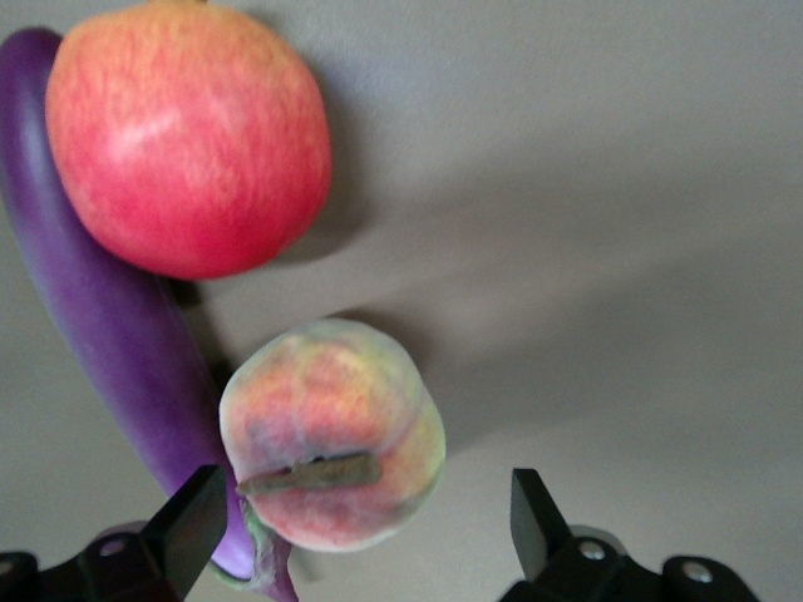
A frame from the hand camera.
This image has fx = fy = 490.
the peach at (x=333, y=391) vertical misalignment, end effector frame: up 0.036 metres
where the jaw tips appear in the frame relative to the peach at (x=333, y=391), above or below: below
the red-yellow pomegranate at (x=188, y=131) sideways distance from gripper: left 0.040 metres
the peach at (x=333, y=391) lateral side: left
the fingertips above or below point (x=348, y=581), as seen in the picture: above
